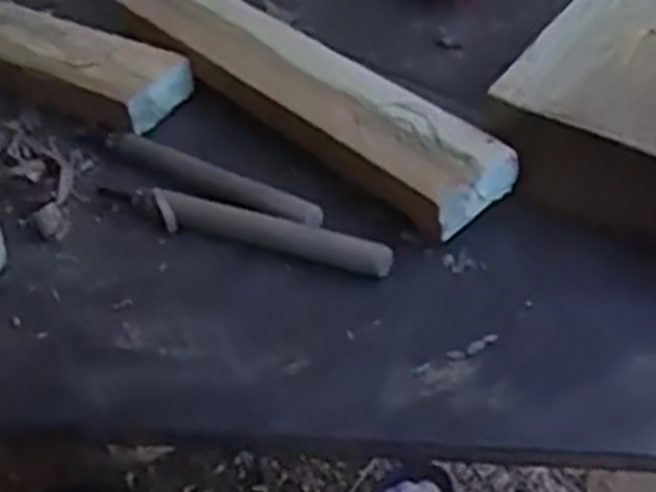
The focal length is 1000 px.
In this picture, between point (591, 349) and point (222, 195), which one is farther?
point (222, 195)

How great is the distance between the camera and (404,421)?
0.319 m

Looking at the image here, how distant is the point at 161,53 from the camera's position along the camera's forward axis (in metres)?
0.461

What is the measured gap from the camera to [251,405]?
0.327 m

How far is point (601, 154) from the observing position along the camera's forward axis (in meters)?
0.353

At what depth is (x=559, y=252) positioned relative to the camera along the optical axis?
14.47 inches

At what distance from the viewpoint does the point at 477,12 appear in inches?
19.58

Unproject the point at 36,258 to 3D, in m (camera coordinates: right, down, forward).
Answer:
(-0.114, 0.005, 0.400)

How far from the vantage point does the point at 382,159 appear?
380 mm

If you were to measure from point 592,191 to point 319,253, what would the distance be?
0.103 meters

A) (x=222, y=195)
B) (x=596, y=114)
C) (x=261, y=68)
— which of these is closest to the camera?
(x=596, y=114)

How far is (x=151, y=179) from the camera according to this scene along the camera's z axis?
40.9 cm

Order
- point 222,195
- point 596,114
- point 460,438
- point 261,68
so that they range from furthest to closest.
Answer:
1. point 261,68
2. point 222,195
3. point 596,114
4. point 460,438

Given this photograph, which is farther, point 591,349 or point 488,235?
point 488,235

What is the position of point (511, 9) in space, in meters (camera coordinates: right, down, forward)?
(0.093, -0.120, 0.502)

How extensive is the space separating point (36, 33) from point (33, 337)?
0.201m

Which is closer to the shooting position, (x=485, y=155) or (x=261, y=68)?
(x=485, y=155)

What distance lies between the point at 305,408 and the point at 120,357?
72 mm

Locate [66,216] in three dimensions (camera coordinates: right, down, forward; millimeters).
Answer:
(-106, -12, 414)

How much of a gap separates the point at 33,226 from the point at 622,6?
0.257m

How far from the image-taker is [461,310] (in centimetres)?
34.9

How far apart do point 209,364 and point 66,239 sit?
3.75 inches

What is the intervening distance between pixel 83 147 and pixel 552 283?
214 millimetres
